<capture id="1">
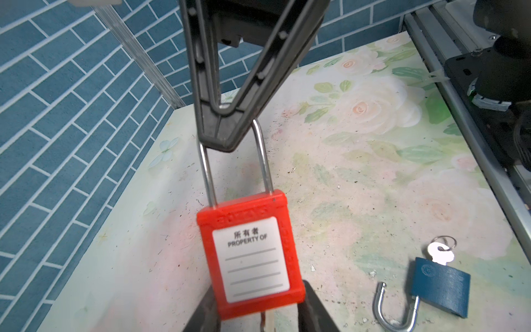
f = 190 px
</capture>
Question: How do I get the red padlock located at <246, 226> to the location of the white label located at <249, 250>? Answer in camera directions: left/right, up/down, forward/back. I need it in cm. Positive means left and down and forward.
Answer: -0.2, 0.9, -0.1

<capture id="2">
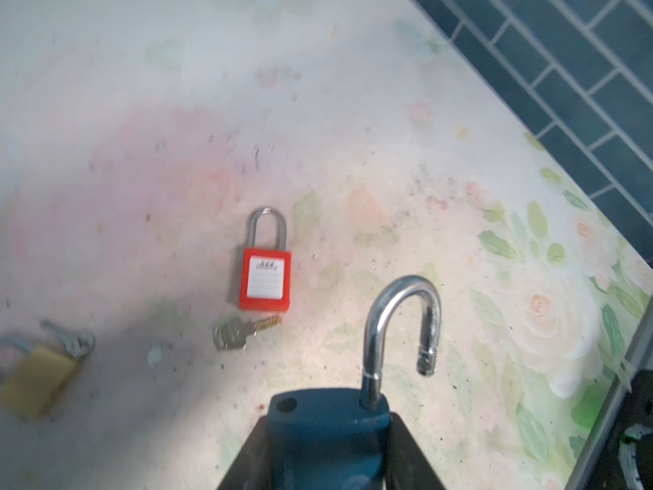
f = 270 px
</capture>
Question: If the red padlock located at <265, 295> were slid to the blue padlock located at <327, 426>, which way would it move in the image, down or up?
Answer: down

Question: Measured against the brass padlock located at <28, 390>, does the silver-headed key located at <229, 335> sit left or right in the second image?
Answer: right

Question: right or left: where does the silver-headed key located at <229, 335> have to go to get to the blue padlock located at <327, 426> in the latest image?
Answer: right

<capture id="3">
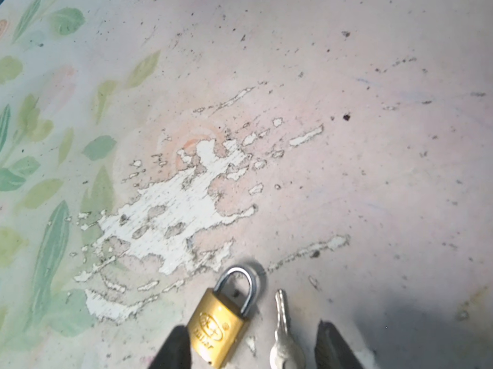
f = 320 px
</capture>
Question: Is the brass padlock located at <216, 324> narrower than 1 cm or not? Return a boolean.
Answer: false

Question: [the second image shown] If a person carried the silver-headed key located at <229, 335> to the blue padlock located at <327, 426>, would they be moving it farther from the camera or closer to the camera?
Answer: closer

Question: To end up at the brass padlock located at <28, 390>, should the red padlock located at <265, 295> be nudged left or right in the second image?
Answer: left

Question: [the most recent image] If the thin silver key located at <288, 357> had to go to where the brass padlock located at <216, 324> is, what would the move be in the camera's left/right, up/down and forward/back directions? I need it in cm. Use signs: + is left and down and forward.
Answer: 2.7, -0.9, 0.6

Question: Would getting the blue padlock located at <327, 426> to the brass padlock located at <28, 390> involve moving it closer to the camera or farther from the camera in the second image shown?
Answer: farther

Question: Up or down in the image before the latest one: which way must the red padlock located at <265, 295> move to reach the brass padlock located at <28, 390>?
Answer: down

